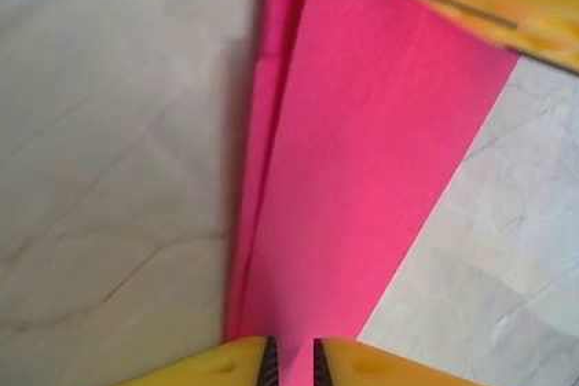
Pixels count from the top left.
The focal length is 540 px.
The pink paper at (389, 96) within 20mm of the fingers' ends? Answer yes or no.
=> no
